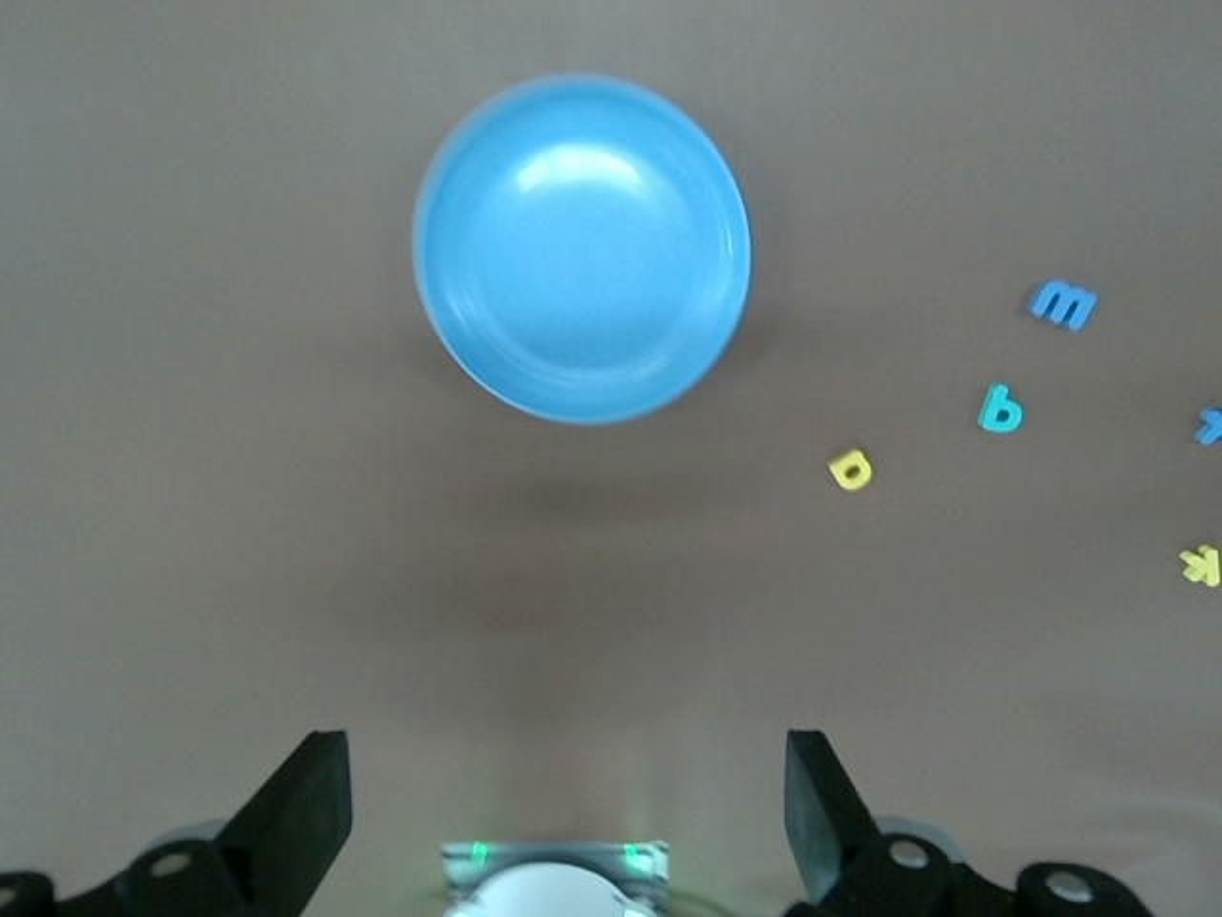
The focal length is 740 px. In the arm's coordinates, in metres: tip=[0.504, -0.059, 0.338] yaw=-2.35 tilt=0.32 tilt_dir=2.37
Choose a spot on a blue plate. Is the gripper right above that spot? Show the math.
Blue plate: at (581, 249)
Going straight down, the gripper lands at: (598, 353)
Gap right in the picture ≈ -0.009 m
Gap up in the picture ≈ 0.064 m
Picture right, in the arm's axes = (cos(yaw), sin(yaw)) = (cos(-2.35), sin(-2.35)) = (-0.703, -0.711)
Picture up, in the arm's axes = (-sin(yaw), cos(yaw)) = (0.711, -0.703)
Move = gap right · picture right + gap up · picture up = -0.009 · (-0.703, -0.711) + 0.064 · (0.711, -0.703) = (0.052, -0.039) m
Target = tip + move = (0.504, -0.059) + (0.052, -0.039) = (0.556, -0.098) m
Distance to move = √(0.052² + (-0.039)²) = 0.065 m
Lined up (within 0.02 m)? 0.065 ≥ 0.02, so no
